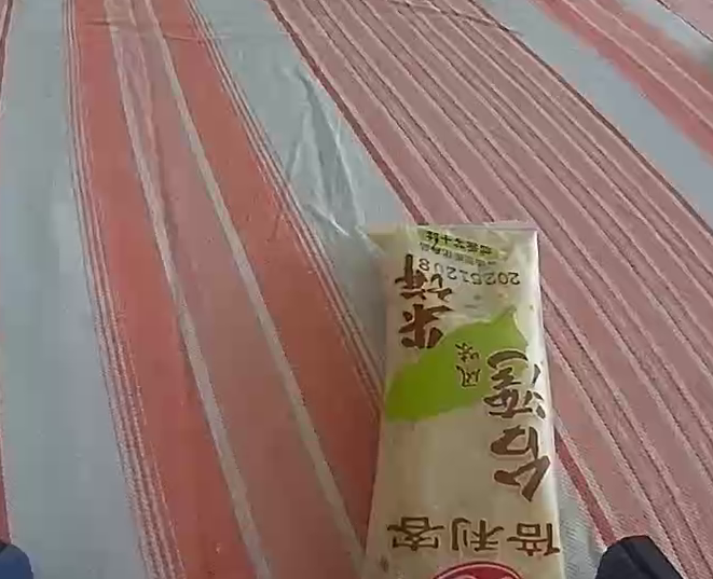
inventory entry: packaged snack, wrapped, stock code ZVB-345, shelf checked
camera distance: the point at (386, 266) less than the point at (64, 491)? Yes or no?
No
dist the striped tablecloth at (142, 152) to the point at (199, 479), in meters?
About 0.106 m
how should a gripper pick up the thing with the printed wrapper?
gently, across its narrow sides, without crushing it
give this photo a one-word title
snack
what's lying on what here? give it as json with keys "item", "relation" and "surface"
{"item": "snack packet", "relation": "on", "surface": "striped cloth"}
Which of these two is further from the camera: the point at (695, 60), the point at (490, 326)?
The point at (695, 60)
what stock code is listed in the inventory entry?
the stock code listed is ZVB-345.
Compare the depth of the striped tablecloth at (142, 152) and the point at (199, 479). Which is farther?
The striped tablecloth at (142, 152)
